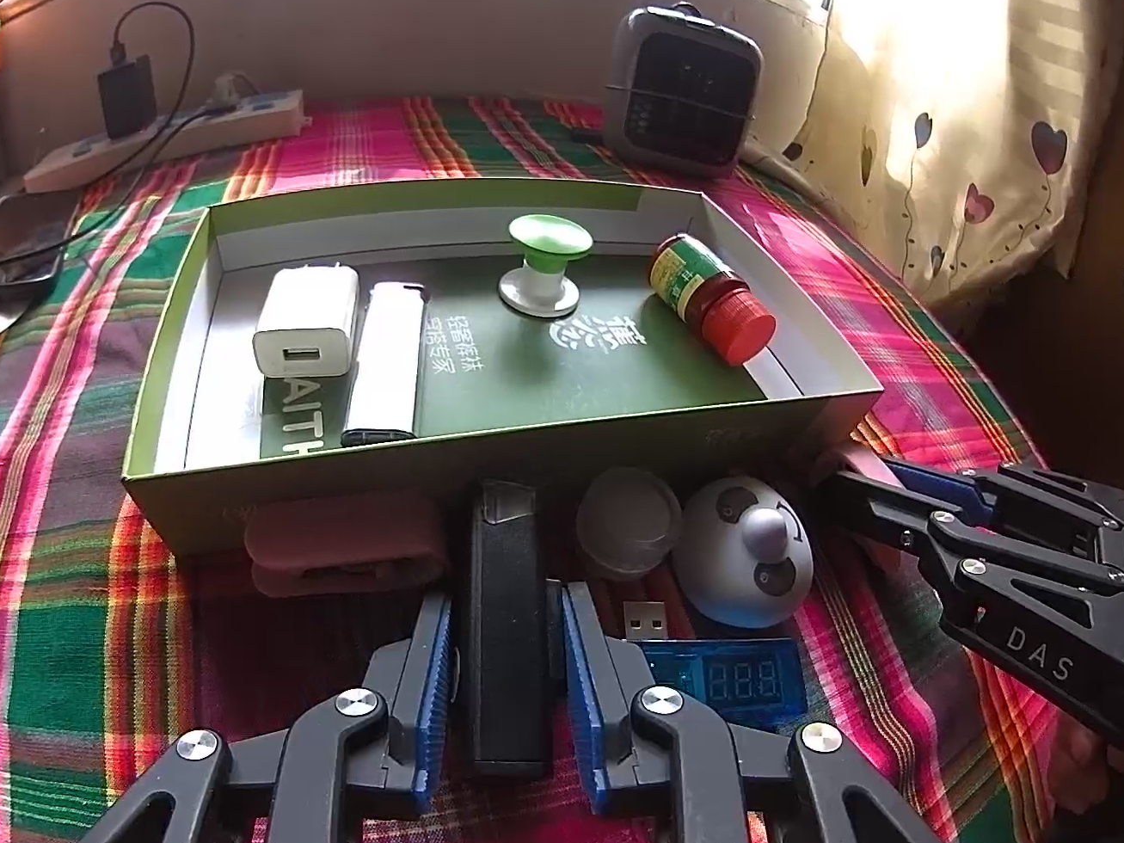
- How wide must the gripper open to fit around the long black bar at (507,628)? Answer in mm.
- 17 mm.
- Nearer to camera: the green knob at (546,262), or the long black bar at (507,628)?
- The long black bar.
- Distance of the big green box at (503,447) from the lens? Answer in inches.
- 4.9 in.
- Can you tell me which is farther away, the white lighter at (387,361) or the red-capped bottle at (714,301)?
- The red-capped bottle.
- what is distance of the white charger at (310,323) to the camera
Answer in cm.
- 15.8 cm.
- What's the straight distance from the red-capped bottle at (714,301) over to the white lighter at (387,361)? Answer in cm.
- 12.7 cm.
